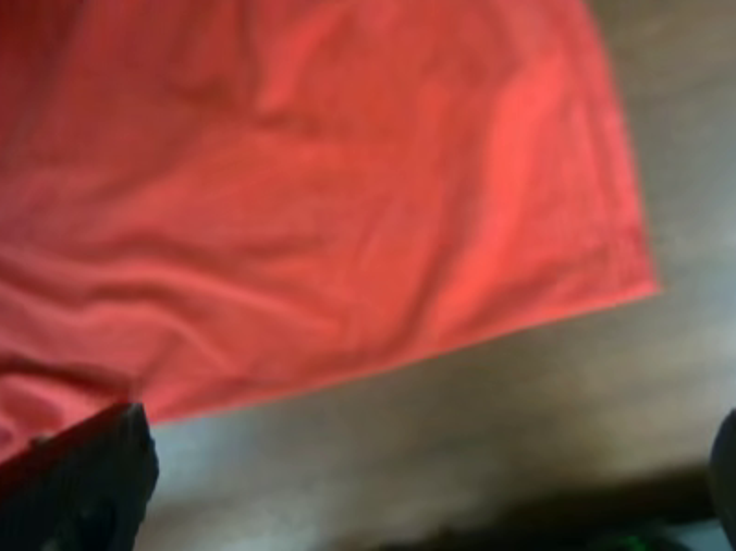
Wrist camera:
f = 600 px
Would moving the gripper 0.2 meters in its pointing direction leave it still before the whole T-shirt at (239, 165)? True or false? Answer: true
Does the end effector have to travel left to line up with the whole T-shirt at (239, 165)? True or false? Answer: true
